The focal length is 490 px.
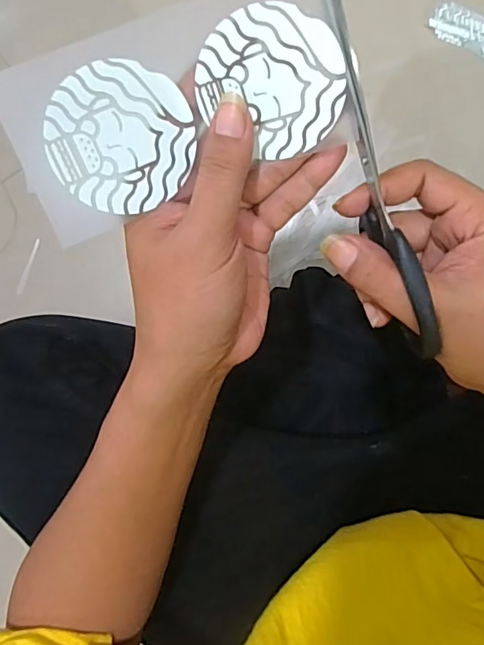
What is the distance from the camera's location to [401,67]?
57.2cm

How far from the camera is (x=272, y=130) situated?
0.23m

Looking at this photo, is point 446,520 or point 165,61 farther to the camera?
point 446,520

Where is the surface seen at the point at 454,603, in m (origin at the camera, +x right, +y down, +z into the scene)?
(0.140, 0.180, 0.359)

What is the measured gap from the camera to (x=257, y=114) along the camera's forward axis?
22.1cm

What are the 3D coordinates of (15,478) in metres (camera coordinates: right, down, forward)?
(-0.179, 0.118, 0.413)

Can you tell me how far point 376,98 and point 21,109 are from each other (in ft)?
1.61

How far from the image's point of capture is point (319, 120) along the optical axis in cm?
22.0

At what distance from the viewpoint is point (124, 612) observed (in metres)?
0.35

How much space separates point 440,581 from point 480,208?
0.850 feet

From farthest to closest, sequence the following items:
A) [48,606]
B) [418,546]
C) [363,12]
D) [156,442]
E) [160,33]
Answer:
[363,12] → [418,546] → [48,606] → [156,442] → [160,33]

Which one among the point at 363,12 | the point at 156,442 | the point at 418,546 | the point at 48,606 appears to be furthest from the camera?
the point at 363,12

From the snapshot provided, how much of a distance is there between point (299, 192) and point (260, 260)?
0.140 ft

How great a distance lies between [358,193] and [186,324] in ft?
0.38

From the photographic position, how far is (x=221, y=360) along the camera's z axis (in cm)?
25.5

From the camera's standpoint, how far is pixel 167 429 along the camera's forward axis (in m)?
0.28

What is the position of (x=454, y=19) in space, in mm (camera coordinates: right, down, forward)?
(263, -375, 561)

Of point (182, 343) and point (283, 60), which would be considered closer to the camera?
point (283, 60)

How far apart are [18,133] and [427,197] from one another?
0.20 meters

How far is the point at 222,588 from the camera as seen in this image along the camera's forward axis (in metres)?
0.44

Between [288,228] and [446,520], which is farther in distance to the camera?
[288,228]

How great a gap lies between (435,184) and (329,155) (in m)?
0.06

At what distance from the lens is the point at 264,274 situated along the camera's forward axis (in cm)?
27.0
